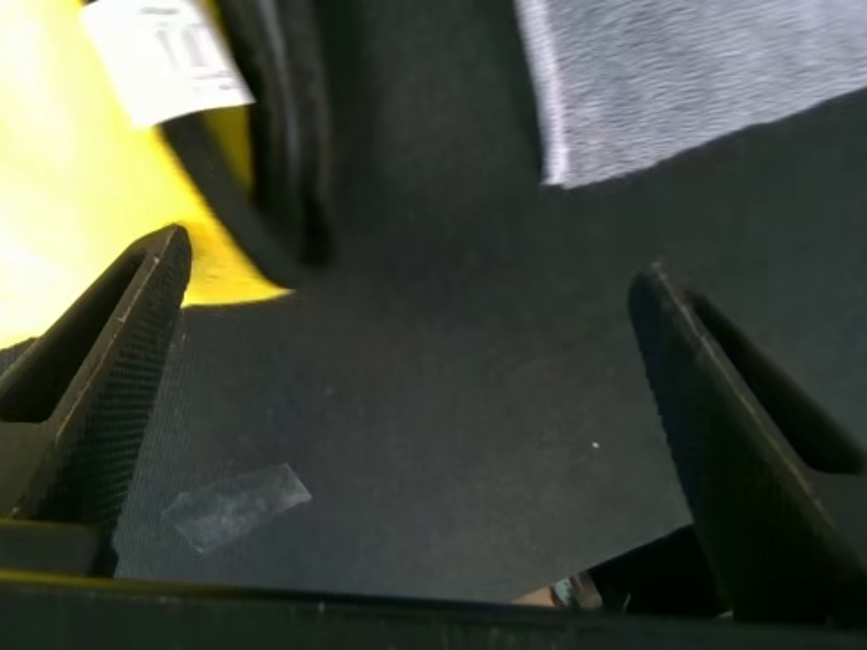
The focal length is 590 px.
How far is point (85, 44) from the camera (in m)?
0.113
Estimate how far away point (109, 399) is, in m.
0.087
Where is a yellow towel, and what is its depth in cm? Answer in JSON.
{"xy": [40, 168], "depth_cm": 13.0}
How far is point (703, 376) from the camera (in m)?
0.091
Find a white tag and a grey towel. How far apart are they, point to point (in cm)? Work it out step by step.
White tag: pixel (176, 78), depth ≈ 11.3 cm
Grey towel: pixel (661, 73), depth ≈ 17.3 cm
Offset in the image plane ≈ 13.0 cm
Depth offset = 17.3 − 11.3 = 6.0 cm
Distance = √(offset in the image plane² + depth offset²) = √(13.0² + 6.0²) = 14.3 cm
